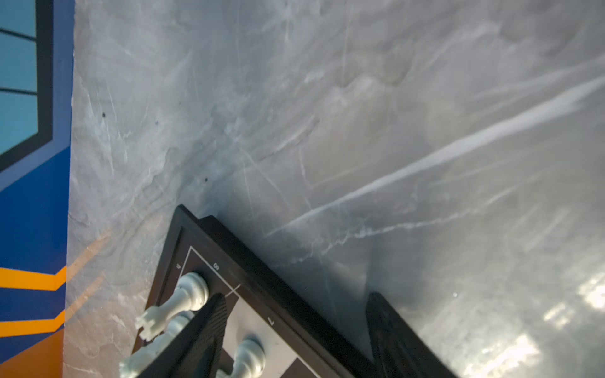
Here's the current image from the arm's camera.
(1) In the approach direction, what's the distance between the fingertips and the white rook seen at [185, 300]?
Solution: 1.3 cm
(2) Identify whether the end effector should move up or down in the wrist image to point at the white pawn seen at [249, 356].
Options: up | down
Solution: down
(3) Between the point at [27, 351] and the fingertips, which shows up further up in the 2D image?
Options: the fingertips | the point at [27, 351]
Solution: the fingertips
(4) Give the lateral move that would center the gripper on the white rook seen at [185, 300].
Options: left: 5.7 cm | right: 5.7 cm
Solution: left: 5.7 cm
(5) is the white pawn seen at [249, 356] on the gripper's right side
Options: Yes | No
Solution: No
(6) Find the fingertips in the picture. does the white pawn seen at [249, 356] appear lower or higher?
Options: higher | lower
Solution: lower
